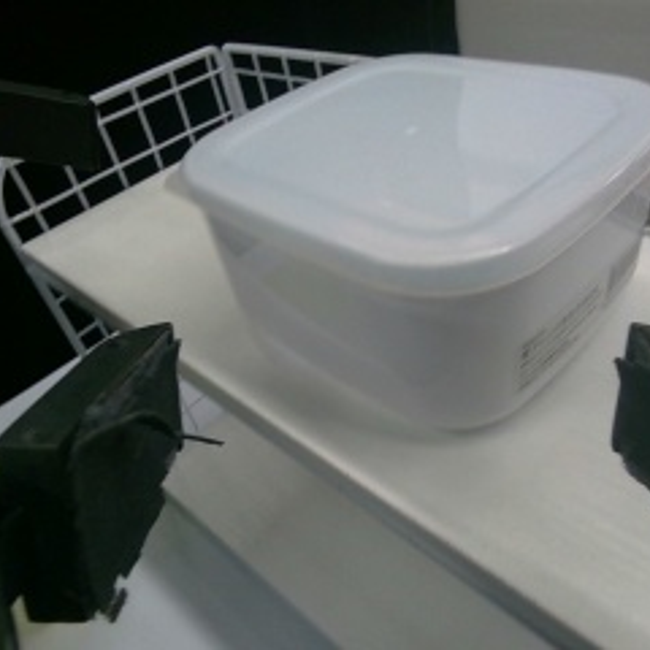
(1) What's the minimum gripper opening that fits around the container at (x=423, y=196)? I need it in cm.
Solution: 12.5cm, roughly.
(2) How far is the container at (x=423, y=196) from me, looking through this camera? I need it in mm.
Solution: That's 148mm.
